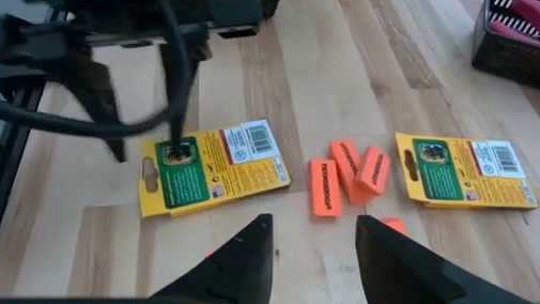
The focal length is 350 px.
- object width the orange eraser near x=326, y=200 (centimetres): 2.3
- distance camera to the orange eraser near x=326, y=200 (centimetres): 27.3
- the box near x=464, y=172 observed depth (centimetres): 30.3
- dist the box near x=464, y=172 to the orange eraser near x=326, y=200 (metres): 0.129
